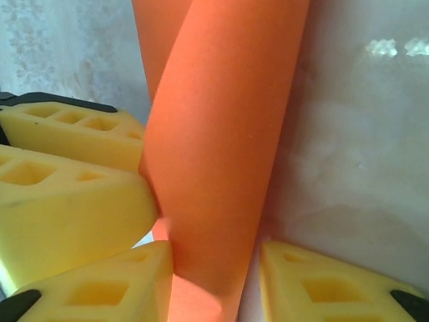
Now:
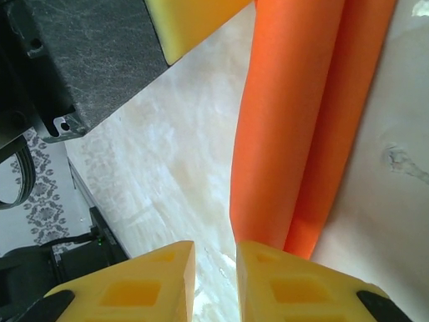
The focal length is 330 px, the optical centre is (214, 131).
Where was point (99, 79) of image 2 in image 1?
moved
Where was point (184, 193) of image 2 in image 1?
hidden
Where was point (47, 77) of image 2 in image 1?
moved
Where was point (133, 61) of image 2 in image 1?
moved
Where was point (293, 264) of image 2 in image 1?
on the gripper
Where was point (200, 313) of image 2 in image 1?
out of view
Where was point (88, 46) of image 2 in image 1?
moved
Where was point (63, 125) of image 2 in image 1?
moved
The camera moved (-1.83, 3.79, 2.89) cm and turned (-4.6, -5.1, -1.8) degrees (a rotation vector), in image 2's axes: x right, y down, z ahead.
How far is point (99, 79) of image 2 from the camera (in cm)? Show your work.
Match in image 1: it moved, so can't triangulate
Estimated depth ≈ 8.2 cm
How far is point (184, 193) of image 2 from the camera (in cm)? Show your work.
Match in image 1: hidden, so can't triangulate
Estimated depth ≈ 19.2 cm
